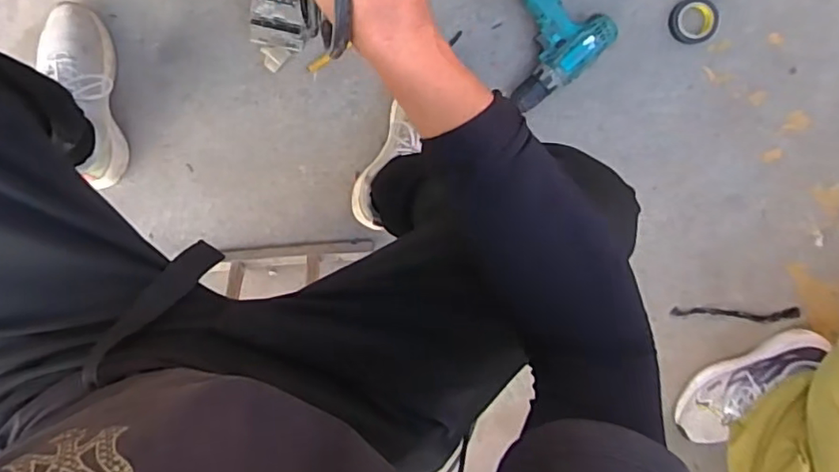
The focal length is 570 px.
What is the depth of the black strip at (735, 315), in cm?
96.6
